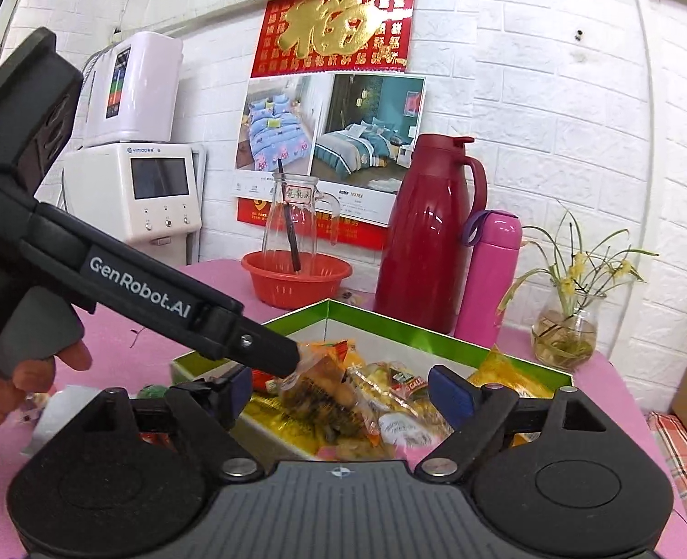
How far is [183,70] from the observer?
75.3 centimetres

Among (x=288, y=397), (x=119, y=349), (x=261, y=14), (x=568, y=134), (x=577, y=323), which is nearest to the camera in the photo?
(x=288, y=397)

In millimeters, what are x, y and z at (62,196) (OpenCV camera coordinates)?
(-883, -266, 775)

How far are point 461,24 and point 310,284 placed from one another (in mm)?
548

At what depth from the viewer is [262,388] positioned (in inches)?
8.67

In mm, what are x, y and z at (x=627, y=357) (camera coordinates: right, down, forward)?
(525, 142, 454)

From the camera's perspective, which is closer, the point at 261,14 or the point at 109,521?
the point at 109,521

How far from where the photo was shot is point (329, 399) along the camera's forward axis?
18.9 cm

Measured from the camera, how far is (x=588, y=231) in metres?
0.463

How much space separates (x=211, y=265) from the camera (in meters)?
0.713

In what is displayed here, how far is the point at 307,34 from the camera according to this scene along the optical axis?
586 mm

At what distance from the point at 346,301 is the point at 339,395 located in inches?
15.75

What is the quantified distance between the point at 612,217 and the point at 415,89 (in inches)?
15.96

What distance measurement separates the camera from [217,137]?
29.06 inches

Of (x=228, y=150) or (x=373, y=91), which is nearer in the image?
(x=373, y=91)

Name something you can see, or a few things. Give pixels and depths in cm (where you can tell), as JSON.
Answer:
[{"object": "white countertop water dispenser", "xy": [157, 193]}, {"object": "red-and-gold lucky-character wall poster", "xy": [336, 29], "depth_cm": 55.9}]

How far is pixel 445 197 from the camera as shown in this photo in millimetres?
463

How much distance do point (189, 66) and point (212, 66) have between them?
0.105m
